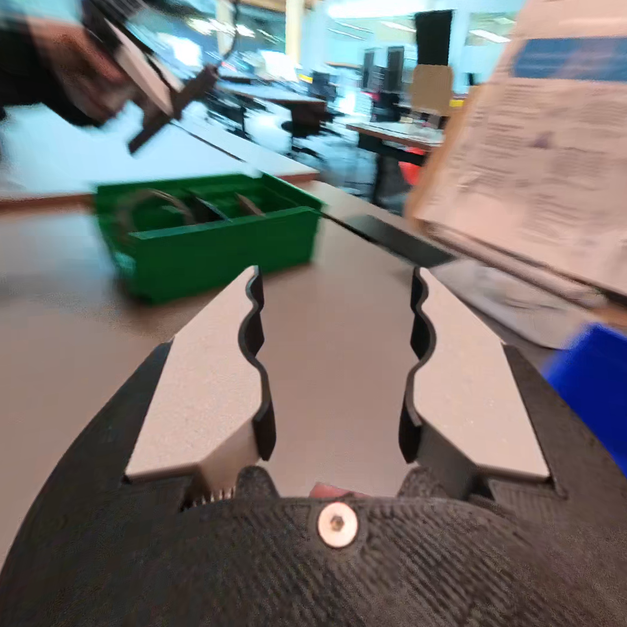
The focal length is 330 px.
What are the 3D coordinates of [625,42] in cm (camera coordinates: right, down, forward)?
(35.6, -30.9, 32.9)

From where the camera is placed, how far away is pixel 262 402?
0.248 ft

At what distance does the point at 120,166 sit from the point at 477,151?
2.739ft

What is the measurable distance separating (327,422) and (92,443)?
0.263 m

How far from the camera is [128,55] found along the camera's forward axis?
29.8cm

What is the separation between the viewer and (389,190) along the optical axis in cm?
288.0

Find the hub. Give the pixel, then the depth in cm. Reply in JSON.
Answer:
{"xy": [175, 109], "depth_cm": 31.2}

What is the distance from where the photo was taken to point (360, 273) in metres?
0.545

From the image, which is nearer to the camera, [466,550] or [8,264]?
[466,550]

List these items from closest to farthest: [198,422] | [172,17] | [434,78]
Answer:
[198,422], [434,78], [172,17]

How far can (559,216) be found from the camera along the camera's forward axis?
0.359 meters

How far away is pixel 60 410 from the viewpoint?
31.3 cm

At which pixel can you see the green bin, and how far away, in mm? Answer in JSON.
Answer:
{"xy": [217, 248], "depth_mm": 438}

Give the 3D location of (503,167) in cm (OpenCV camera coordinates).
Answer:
(25.3, -19.4, 40.4)

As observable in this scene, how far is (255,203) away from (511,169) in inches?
17.83

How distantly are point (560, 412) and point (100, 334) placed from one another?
17.28 inches

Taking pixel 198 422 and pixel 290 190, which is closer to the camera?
pixel 198 422

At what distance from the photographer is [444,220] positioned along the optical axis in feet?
1.465

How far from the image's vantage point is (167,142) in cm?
111.2
